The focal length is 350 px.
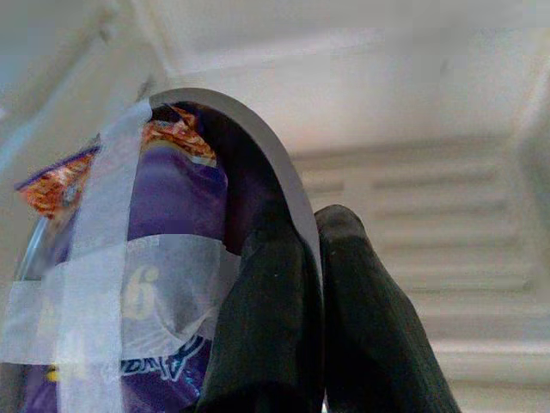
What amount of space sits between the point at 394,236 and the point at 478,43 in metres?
0.16

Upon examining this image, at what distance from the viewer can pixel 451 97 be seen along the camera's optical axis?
0.28 meters

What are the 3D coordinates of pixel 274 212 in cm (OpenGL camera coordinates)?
(0.0, -0.3, -8.9)

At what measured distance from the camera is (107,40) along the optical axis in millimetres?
254

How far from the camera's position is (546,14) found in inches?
8.72

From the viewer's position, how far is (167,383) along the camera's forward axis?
83mm

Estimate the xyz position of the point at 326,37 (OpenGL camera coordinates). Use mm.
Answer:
(38, 119, -248)

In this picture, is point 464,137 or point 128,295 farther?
point 464,137

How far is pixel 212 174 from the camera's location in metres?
0.12

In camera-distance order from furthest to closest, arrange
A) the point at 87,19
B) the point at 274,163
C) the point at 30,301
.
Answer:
the point at 87,19 > the point at 30,301 > the point at 274,163

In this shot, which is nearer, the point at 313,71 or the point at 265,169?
the point at 265,169

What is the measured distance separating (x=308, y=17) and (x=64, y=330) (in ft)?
0.76

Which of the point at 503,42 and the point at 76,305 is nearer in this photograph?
the point at 76,305

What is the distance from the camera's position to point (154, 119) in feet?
0.40

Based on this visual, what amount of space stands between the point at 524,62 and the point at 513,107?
0.04 meters

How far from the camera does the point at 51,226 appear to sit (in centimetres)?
14.1

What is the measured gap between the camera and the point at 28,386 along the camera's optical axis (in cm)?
10.9

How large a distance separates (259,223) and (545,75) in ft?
0.94

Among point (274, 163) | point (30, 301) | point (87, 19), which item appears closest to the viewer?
point (274, 163)

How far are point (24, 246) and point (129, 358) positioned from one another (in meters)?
0.12

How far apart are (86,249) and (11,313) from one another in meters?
0.06

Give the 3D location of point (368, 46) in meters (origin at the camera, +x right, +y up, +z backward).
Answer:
(0.068, 0.113, -0.250)

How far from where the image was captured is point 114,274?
0.10 m
